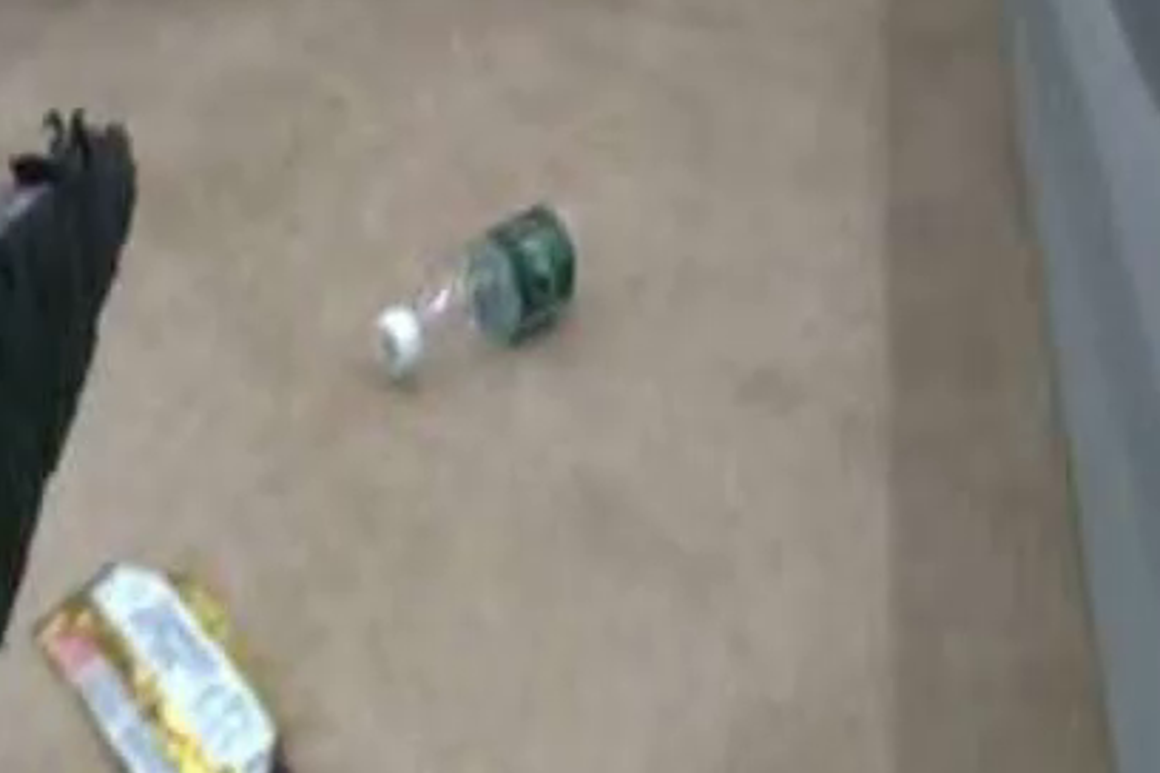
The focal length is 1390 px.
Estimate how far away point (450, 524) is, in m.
0.84
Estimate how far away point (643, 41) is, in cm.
144.0
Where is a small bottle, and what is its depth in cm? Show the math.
Pixel: (507, 285)
Endpoints: (381, 357), (573, 247)
Apparent size = √((573 - 381)² + (357 - 247)²) = 221 px
Real size ≈ 15.2 cm
Distance = focal length × real size / apparent size = 1390 × 15.2 / 221 = 95.6 cm
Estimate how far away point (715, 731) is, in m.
0.73
